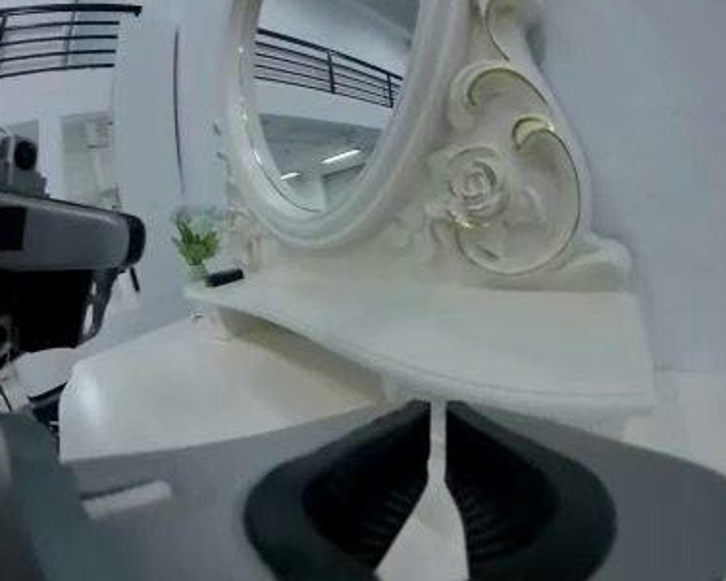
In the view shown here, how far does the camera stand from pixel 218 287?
552 millimetres

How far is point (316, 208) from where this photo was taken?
1.407ft

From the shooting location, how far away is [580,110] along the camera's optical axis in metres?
0.174

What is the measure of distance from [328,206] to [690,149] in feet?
1.315

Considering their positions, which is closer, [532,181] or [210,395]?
[532,181]

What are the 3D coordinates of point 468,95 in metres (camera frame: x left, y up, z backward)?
(-0.083, 0.167, -0.203)

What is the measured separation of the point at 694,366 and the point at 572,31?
0.336 meters

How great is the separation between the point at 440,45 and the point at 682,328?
13.50 inches

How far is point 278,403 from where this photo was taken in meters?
0.331

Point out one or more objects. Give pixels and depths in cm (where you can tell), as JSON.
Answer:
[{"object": "raised shelf", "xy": [474, 335], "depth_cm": 19.5}, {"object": "mirror", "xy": [330, 56]}]

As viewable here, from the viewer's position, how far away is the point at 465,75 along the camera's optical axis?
7.79 inches

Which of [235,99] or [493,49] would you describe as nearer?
[493,49]

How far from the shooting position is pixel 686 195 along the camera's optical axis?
13.3 centimetres

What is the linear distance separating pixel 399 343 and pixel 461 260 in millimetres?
114

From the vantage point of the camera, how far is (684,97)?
0.107 metres

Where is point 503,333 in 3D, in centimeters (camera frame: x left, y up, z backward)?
(-9.6, -3.2, -18.7)

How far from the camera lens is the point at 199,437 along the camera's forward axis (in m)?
0.294

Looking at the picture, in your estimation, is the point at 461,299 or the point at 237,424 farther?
the point at 237,424
